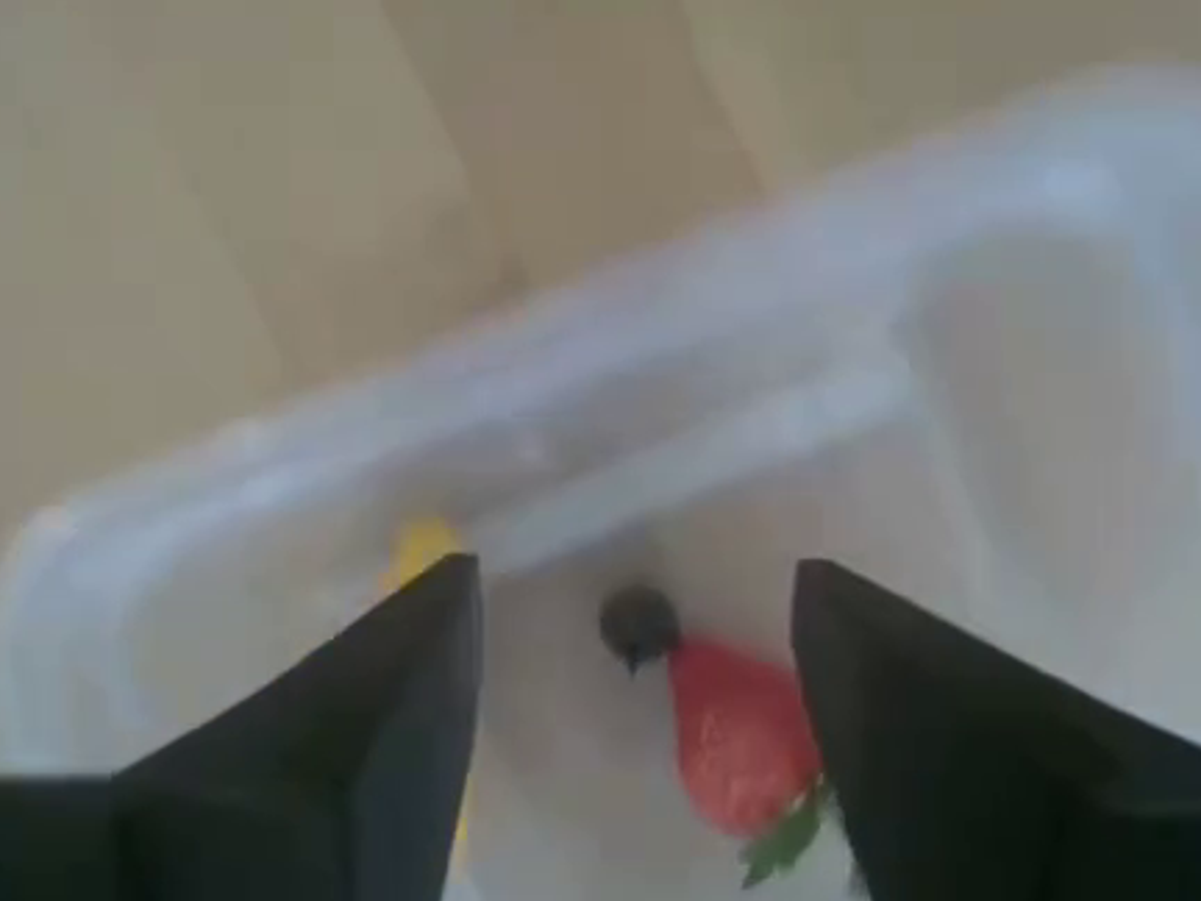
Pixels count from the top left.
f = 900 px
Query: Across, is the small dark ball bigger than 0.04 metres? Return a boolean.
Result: False
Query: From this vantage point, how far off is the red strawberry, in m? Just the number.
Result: 0.168
